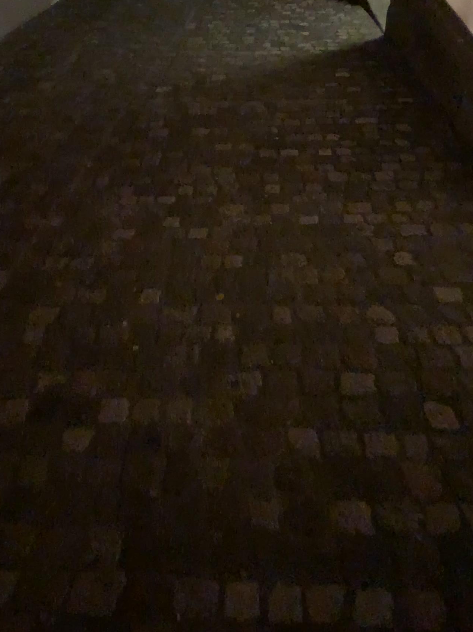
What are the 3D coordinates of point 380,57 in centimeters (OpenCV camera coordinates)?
(102, -183, 416)

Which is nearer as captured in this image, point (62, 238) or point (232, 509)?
point (232, 509)

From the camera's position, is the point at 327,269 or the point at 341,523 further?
the point at 327,269

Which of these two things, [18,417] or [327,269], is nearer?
[18,417]

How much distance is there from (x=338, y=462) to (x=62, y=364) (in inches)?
34.1

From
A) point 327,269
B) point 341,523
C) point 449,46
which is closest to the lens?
point 341,523

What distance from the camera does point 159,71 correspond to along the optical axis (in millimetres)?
4101

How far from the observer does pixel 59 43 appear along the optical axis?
4833 millimetres

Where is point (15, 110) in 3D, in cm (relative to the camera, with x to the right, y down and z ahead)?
(-133, -124, 352)

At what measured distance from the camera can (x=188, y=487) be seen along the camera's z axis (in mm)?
1440

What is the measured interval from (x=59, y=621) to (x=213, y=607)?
0.31 meters

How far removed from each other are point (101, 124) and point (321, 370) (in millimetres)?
2269

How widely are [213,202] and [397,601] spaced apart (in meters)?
1.77

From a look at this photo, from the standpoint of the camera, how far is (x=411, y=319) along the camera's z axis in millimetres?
1868

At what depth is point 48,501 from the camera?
56.0 inches

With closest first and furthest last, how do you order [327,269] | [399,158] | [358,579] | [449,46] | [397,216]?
[358,579] → [327,269] → [397,216] → [399,158] → [449,46]

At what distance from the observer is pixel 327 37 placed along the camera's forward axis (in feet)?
15.4

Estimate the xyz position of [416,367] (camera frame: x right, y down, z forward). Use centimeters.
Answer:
(51, 15, 171)

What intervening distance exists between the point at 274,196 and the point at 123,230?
66 cm

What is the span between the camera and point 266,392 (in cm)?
166

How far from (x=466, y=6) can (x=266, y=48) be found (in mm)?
1913

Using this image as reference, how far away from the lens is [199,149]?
9.85ft

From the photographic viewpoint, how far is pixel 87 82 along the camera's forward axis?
155 inches
